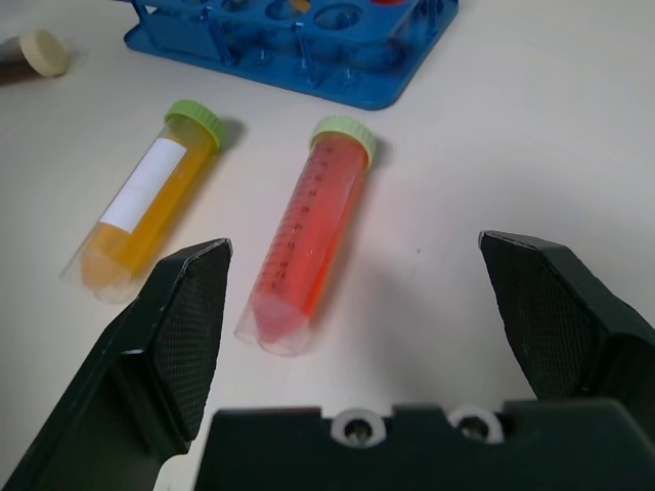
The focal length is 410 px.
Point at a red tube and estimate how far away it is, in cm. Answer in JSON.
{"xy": [306, 232], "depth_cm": 18.0}
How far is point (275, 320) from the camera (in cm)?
16.5
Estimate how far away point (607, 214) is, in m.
0.183
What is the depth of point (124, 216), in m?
0.195
